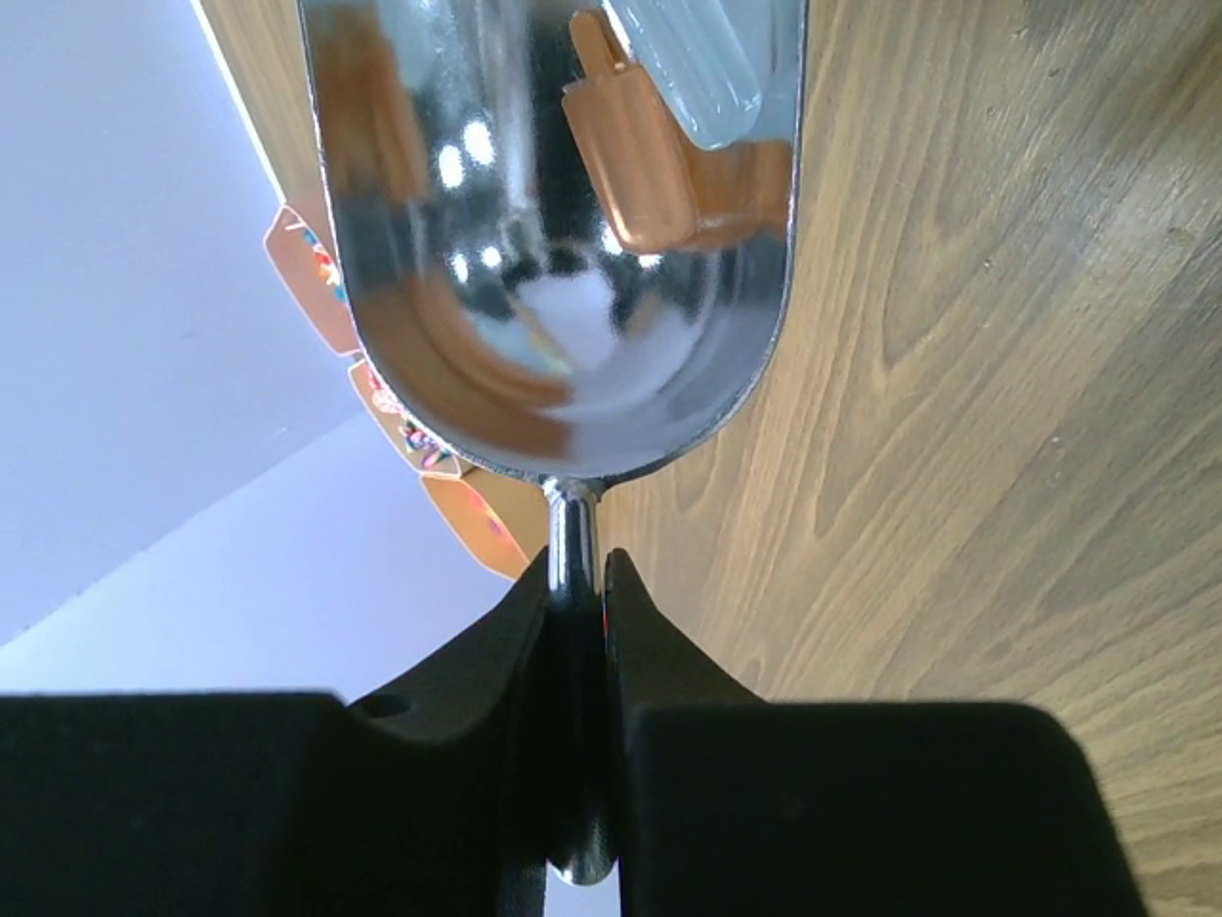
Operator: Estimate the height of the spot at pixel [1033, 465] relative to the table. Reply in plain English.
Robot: The spot at pixel [1033, 465] is 0 cm above the table.
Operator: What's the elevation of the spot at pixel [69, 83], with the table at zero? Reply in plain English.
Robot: Relative to the table, the height of the spot at pixel [69, 83] is 9 cm.
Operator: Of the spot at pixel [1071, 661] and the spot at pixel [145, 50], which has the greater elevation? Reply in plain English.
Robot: Of the spot at pixel [1071, 661] and the spot at pixel [145, 50], the spot at pixel [145, 50] is higher.
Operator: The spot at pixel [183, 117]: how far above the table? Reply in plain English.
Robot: Relative to the table, the height of the spot at pixel [183, 117] is 4 cm.
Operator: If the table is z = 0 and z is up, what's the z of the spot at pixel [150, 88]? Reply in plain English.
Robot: Measured up from the table, the spot at pixel [150, 88] is at 5 cm.
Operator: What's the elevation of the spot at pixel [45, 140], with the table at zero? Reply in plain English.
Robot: Measured up from the table, the spot at pixel [45, 140] is at 12 cm.
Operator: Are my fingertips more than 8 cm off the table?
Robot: yes
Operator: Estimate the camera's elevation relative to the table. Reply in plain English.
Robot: The camera is 15 cm above the table.
